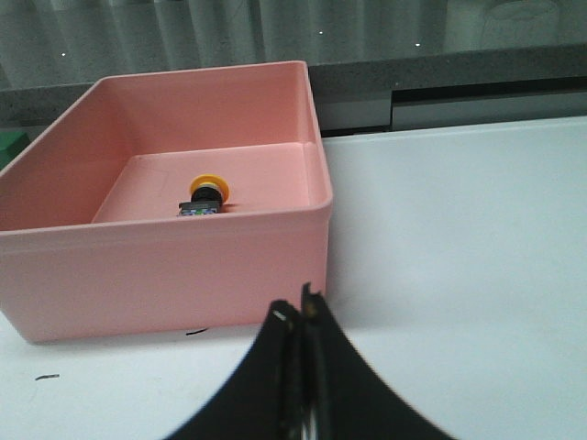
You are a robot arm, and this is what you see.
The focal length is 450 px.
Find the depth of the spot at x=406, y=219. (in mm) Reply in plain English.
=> Along the camera's viewing axis, the spot at x=406, y=219 is 426 mm out.
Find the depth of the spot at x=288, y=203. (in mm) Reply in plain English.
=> Along the camera's viewing axis, the spot at x=288, y=203 is 461 mm out.
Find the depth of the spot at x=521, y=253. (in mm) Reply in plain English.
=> Along the camera's viewing axis, the spot at x=521, y=253 is 375 mm out.
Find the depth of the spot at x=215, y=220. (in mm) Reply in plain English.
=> Along the camera's viewing axis, the spot at x=215, y=220 is 269 mm out.
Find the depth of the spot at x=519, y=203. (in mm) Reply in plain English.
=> Along the camera's viewing axis, the spot at x=519, y=203 is 435 mm out.
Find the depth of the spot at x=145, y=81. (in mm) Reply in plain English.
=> Along the camera's viewing axis, the spot at x=145, y=81 is 527 mm out.
